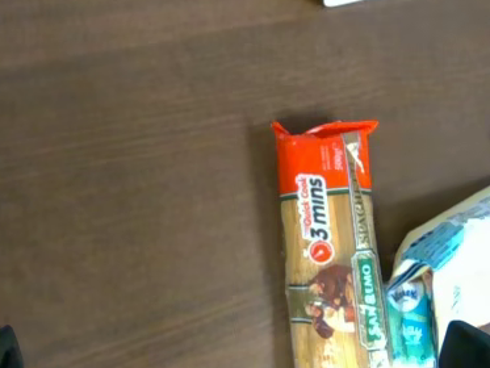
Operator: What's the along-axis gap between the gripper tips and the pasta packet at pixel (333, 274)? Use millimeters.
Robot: 220 mm.
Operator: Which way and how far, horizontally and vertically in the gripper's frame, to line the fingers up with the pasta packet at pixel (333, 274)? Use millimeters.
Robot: Right by 82 mm; down by 141 mm.
